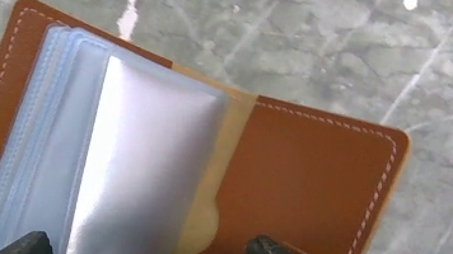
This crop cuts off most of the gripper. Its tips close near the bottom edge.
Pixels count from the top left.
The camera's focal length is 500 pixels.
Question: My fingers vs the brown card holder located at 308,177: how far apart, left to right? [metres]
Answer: Probably 0.046 m right.

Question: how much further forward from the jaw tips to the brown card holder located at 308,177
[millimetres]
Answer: 18 mm ahead.

